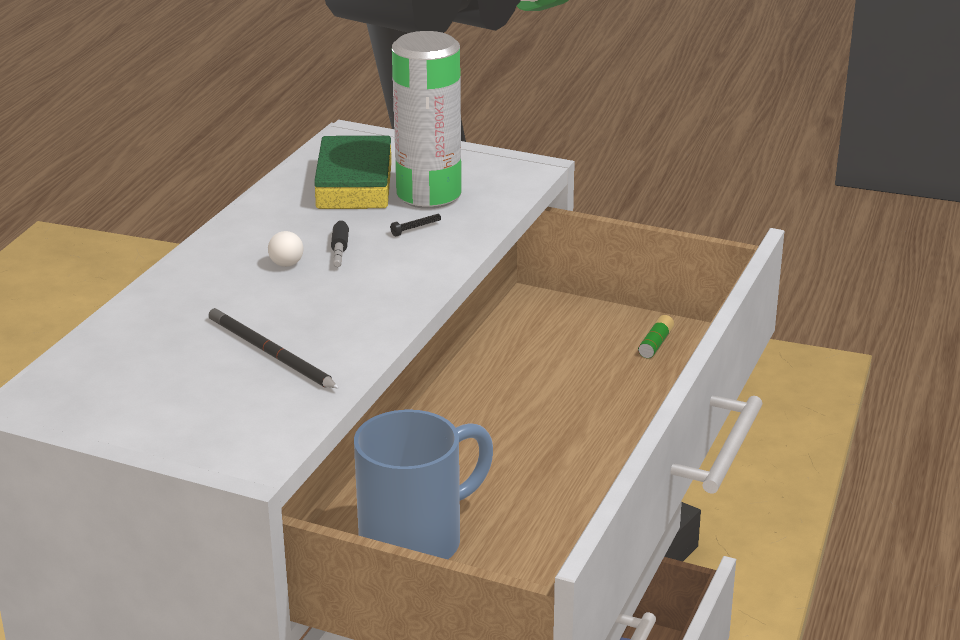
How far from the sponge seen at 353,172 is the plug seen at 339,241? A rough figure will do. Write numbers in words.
nine centimetres
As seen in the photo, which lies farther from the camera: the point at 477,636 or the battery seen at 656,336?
the battery seen at 656,336
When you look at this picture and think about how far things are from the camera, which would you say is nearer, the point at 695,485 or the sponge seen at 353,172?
the sponge seen at 353,172
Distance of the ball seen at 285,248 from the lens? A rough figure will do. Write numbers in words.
one hundred twenty-six centimetres
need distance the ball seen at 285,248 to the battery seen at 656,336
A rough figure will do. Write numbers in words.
thirty-two centimetres
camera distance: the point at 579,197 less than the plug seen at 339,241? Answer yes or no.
no
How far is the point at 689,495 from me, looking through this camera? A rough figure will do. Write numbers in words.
one hundred eighty-one centimetres
